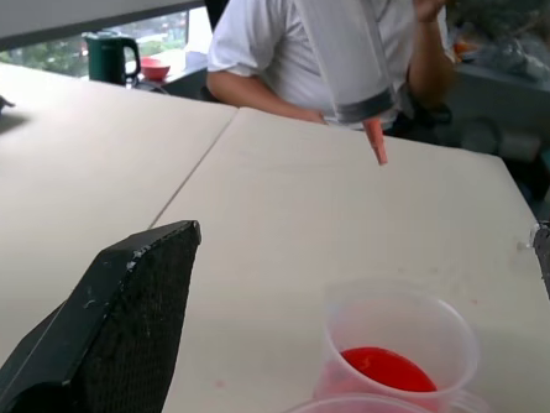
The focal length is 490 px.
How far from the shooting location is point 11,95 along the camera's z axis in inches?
24.46

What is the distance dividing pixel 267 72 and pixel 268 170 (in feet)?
1.81

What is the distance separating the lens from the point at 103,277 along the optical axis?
0.07 m

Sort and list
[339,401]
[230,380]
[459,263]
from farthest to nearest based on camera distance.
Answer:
[459,263] > [230,380] > [339,401]

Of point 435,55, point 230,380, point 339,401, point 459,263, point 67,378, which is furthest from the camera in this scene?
point 435,55

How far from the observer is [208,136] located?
0.60m

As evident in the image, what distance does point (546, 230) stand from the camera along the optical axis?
8.9 cm

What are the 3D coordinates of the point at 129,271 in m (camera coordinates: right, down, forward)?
(-0.021, 0.010, 0.073)

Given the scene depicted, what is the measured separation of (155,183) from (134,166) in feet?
0.13

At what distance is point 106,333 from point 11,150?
507mm

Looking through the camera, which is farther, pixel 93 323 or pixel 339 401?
pixel 339 401

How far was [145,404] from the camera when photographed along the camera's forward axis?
7.4cm

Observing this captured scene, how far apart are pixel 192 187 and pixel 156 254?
0.42 metres

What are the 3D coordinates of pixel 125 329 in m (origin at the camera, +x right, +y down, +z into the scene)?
(-0.020, 0.017, 0.069)

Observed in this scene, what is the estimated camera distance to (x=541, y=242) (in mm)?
92

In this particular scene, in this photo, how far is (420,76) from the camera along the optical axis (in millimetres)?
1060

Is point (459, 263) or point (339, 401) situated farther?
point (459, 263)

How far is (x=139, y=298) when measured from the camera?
74 mm

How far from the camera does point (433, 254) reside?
437 millimetres

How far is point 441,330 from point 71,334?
230 millimetres

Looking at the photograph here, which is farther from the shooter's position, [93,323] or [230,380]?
[230,380]

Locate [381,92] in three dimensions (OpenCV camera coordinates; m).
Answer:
(0.054, -0.058, 0.245)

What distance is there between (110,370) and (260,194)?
430mm
